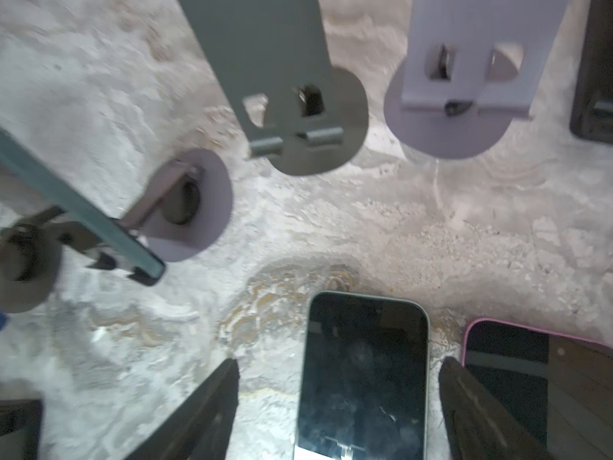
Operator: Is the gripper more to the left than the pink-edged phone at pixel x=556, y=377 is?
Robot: yes
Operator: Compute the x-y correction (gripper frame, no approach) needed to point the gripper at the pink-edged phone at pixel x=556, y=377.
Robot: right 106 millimetres, down 31 millimetres
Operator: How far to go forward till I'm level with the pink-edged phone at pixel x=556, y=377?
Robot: 21 millimetres
